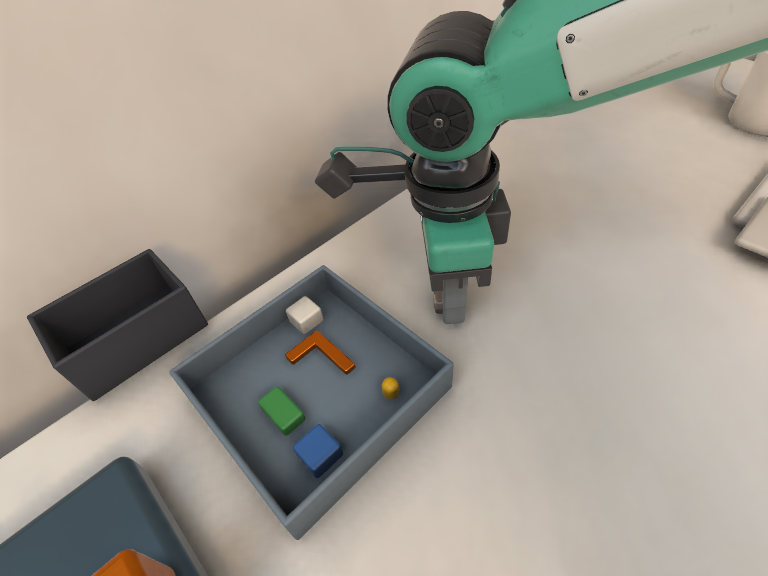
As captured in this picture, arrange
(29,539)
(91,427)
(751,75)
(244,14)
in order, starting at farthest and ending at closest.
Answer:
1. (751,75)
2. (244,14)
3. (91,427)
4. (29,539)

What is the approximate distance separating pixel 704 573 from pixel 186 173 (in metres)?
0.584

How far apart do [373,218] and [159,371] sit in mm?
289

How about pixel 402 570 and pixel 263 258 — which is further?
pixel 263 258

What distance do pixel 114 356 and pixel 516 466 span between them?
1.159ft

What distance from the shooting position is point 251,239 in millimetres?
634

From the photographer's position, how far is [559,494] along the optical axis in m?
0.327

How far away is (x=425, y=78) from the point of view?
0.250 meters

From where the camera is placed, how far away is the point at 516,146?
2.087 ft

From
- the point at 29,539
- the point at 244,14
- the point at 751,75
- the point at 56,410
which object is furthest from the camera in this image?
the point at 751,75

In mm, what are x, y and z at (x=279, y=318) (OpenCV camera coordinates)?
(-102, 30, 437)

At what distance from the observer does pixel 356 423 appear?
36.7cm

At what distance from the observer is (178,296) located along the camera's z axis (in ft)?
1.358

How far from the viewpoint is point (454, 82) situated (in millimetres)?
247

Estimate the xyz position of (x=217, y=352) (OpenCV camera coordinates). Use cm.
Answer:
(-14.9, 5.8, 40.1)

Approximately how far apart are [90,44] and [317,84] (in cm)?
25.8

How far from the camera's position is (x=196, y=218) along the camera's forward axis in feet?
1.824

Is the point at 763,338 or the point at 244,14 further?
the point at 244,14

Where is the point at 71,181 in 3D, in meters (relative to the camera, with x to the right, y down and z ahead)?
(-0.306, -0.104, 0.439)

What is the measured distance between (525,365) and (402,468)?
14.2cm

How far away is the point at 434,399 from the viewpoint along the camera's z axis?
1.221ft

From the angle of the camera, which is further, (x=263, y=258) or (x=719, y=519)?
(x=263, y=258)

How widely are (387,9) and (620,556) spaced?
2.118 ft
